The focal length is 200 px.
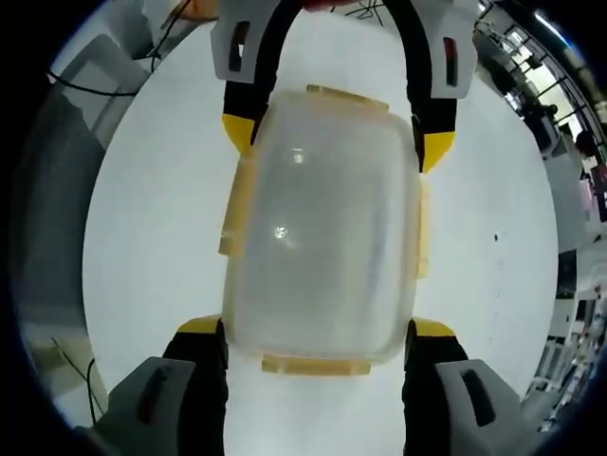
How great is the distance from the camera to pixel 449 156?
21.3 cm

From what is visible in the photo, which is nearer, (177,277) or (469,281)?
(177,277)

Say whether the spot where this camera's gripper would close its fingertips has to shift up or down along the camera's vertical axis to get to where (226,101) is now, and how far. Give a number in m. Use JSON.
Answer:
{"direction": "up", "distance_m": 0.128}

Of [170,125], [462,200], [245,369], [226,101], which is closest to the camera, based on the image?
[226,101]

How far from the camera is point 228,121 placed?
10.0 centimetres

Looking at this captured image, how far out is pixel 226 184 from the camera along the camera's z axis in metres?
0.172

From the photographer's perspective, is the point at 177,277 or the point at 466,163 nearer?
the point at 177,277

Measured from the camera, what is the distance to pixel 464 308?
0.185 m

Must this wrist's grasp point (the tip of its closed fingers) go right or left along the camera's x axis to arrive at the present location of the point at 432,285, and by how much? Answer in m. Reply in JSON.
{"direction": "right", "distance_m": 0.122}

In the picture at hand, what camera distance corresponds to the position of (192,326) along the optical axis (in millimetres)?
80

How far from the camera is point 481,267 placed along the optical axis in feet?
0.646

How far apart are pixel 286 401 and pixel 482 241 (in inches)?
12.21

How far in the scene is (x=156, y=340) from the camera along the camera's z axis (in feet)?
0.461

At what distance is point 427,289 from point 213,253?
214 mm

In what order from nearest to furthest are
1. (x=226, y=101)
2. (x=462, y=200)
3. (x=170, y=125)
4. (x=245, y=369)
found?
(x=226, y=101) < (x=245, y=369) < (x=170, y=125) < (x=462, y=200)

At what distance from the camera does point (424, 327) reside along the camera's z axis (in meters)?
0.084

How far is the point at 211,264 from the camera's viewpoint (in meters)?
0.161

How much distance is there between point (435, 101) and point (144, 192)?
0.261 meters

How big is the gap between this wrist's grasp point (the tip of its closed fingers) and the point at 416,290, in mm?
111

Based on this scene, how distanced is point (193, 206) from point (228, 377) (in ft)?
0.558

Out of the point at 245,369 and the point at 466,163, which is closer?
the point at 245,369

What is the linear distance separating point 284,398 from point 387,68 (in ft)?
1.519

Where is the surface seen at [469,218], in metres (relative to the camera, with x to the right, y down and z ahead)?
(0.208, -0.017, 0.203)

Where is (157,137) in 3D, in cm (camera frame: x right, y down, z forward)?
(-18.3, -11.3, 17.0)

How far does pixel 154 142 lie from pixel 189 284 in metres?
0.172

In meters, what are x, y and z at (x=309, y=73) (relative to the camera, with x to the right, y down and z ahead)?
(-0.001, -0.206, 0.204)

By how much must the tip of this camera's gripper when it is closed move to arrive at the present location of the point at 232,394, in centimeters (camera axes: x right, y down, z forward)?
(-9.0, 11.1, 1.5)
